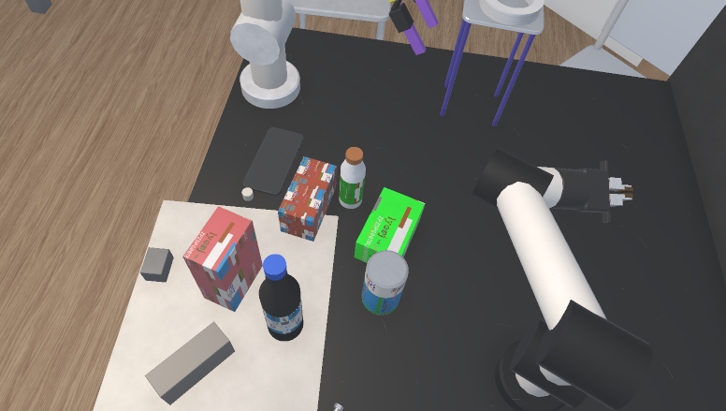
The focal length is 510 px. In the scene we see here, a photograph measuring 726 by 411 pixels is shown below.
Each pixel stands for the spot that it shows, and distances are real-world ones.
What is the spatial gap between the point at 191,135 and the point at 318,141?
1264 millimetres

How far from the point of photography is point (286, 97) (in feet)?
3.576

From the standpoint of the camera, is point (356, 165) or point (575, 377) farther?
point (356, 165)

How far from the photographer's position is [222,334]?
0.777 meters

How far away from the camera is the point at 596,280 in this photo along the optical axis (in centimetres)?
93.6

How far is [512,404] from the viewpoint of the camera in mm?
794

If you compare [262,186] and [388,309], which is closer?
[388,309]

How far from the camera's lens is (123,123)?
2.154 metres

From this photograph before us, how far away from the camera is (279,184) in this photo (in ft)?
3.248

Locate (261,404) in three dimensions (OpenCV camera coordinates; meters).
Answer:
(-0.157, 0.307, 0.782)

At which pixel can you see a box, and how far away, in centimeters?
[308, 198], 89.8 centimeters

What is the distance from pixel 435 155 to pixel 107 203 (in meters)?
1.440

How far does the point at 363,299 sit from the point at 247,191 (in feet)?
1.008

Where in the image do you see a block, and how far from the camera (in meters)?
(190, 363), 0.751 meters

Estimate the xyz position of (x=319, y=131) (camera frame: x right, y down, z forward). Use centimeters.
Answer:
(-9.3, -15.8, 107.9)

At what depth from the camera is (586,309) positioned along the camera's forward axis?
23.59 inches

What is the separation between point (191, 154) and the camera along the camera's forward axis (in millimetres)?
2090

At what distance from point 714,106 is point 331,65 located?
2.708 ft

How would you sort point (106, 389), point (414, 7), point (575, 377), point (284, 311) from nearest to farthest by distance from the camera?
point (575, 377) < point (284, 311) < point (106, 389) < point (414, 7)

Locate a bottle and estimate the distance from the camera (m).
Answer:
[352,179], 0.897 m
